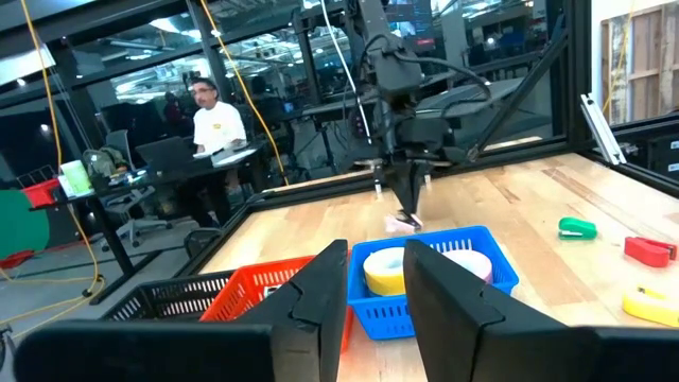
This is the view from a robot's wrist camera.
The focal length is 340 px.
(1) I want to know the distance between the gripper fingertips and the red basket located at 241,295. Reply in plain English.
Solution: The gap between the jaw tips and the red basket located at 241,295 is about 348 mm.
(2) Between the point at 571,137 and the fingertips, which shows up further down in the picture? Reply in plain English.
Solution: The fingertips are further down in the picture.
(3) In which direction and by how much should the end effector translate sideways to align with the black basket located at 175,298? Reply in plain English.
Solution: Measured sideways from the fingers, the position of the black basket located at 175,298 is 234 mm to the left.
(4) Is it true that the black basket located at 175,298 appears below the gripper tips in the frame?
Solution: Yes.
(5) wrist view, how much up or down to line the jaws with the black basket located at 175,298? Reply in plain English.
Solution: In the wrist camera image, the vertical offset of the black basket located at 175,298 from the gripper's pointing line is 230 mm down.
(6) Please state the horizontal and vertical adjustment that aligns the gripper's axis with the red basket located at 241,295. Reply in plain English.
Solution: In the gripper frame, pointing the fingers straight at the red basket located at 241,295 calls for a shift of 134 mm to the left and 201 mm down.
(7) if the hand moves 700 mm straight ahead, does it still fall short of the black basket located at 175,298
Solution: No
